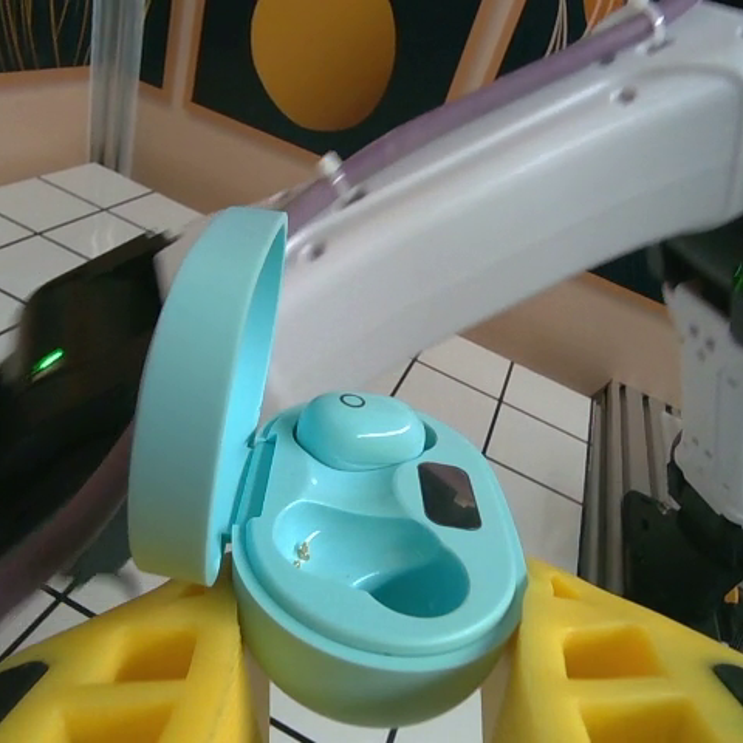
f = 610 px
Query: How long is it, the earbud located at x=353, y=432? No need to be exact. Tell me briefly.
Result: Looks like 2 centimetres.
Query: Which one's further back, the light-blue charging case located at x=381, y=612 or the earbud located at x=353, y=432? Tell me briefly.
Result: The earbud is further.
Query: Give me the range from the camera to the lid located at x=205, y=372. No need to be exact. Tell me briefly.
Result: 7 centimetres or so.
